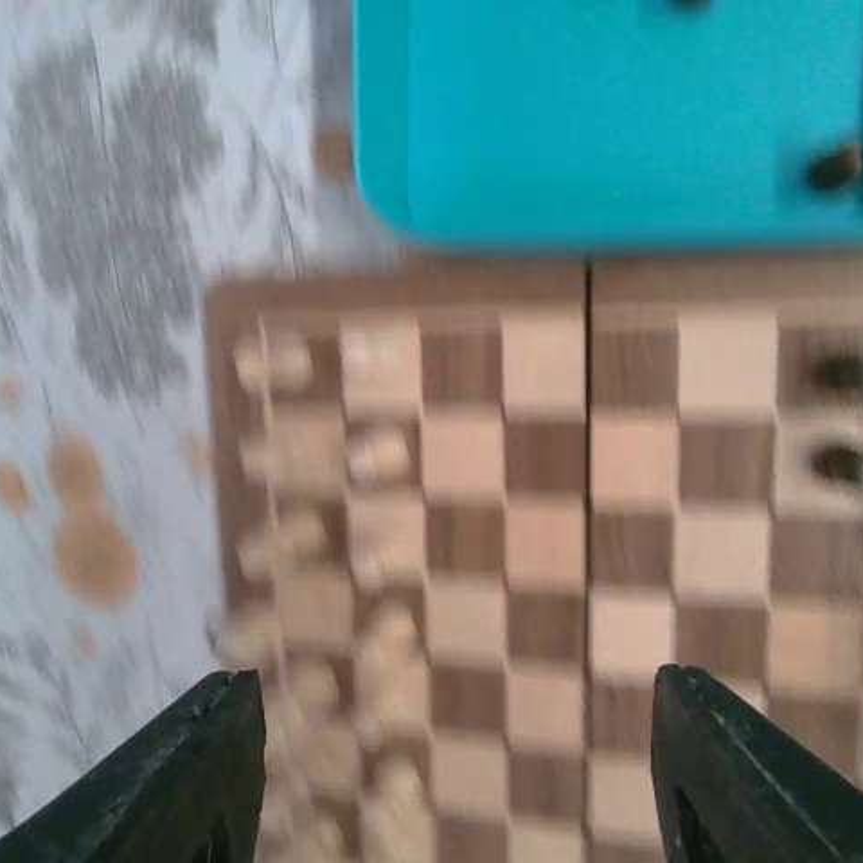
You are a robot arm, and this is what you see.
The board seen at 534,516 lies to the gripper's right.
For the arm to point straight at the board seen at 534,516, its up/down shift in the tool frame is 7.2 centimeters down.
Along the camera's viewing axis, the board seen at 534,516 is 27.3 centimeters out.
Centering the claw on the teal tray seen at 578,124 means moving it 4.4 centimeters right and 5.3 centimeters up.
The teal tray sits 27.4 centimeters from the camera.
